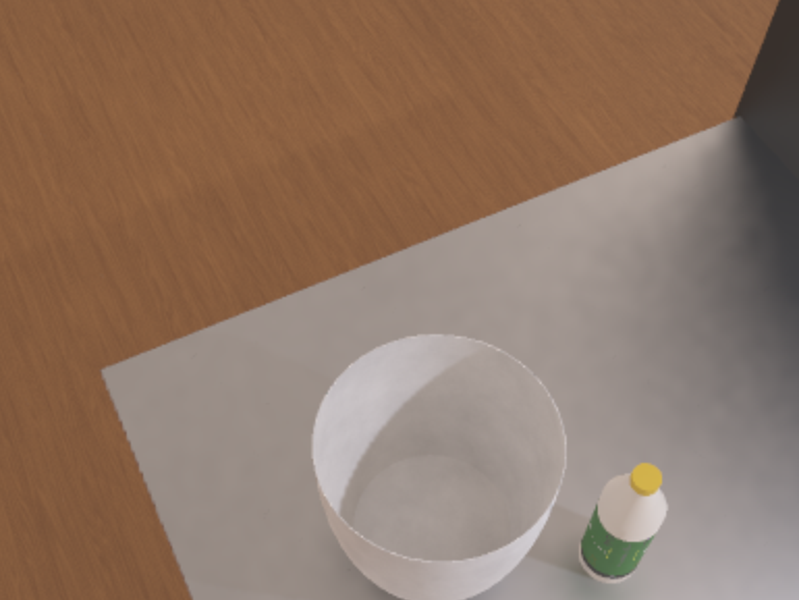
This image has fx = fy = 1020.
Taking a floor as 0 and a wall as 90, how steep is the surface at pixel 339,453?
81 degrees.
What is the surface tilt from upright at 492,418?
9 degrees.
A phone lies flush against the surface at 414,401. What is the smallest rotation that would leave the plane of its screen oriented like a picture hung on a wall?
9 degrees.
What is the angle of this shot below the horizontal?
55 degrees.
